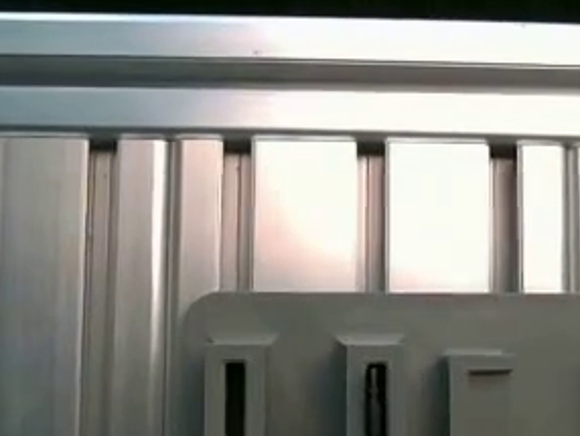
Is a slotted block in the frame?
yes
